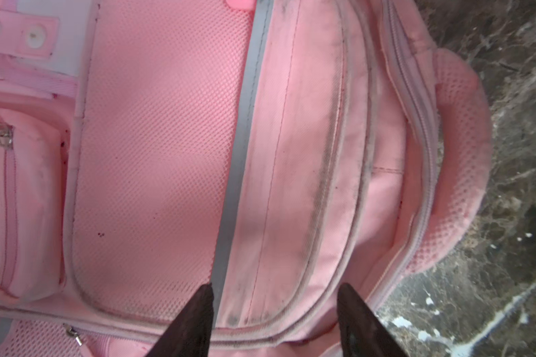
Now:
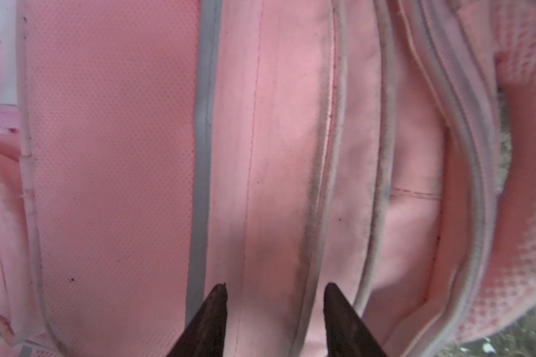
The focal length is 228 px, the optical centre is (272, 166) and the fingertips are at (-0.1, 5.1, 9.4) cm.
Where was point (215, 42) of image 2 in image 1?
[262, 49]
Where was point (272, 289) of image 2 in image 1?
[289, 232]
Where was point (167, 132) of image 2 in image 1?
[214, 109]
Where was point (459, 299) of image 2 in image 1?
[414, 237]
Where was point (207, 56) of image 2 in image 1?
[255, 58]
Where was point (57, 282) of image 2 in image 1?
[87, 235]
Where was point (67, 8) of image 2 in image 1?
[139, 4]
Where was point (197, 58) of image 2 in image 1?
[245, 58]
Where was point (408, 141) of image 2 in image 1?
[384, 134]
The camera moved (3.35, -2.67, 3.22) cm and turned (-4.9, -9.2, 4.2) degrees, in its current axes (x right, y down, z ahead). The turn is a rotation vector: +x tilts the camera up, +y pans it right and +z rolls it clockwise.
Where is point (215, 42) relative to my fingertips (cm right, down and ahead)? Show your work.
In image 1: (262, 49)
Lens distortion: small
Without the rotation = (262, 49) rotated by (4.9, 9.2, -4.2) degrees = (289, 23)
Disparity in x = 289 - 215 = 74 px
Pixels from centre = 289 - 272 = 17 px
Depth = (focal length * move right - pixels from centre * move ahead) / disparity = (228 * 3.35 - 17 * 3.22) / 74 = (763.8 - 54.74) / 74 = 709.06 / 74 = 9.6 cm
Right of the camera ≈ -2.4 cm
Down from the camera ≈ -4.9 cm
From the fingertips = (right, down, depth) - fingertips = (-2.4, -4.9, 9.6) - (-0.1, 5.1, 9.4) = (-2.3, -10.0, 0.2) cm
If I closed now, would that point be between the fingertips? no
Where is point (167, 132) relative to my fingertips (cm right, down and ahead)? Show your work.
In image 1: (214, 109)
Lens distortion: small
Without the rotation = (214, 109) rotated by (4.9, 9.2, -4.2) degrees = (246, 93)
Disparity in x = 246 - 167 = 79 px
Pixels from centre = 246 - 272 = -26 px
Depth = (focal length * move right - pixels from centre * move ahead) / disparity = (228 * 3.35 - (-26) * 3.22) / 79 = (763.8 - (-83.72)) / 79 = 847.52 / 79 = 10.7 cm
Right of the camera = (x - centre x) * depth / focal length = (167 - 272) * 10.7 / 228 = -4.9 cm
Down from the camera = (y - centre y) * depth / focal length = (132 - 166) * 10.7 / 228 = -1.6 cm
From the fingertips = (right, down, depth) - fingertips = (-4.9, -1.6, 10.7) - (-0.1, 5.1, 9.4) = (-4.8, -6.7, 1.3) cm
If I closed now, would that point be between the fingertips? no
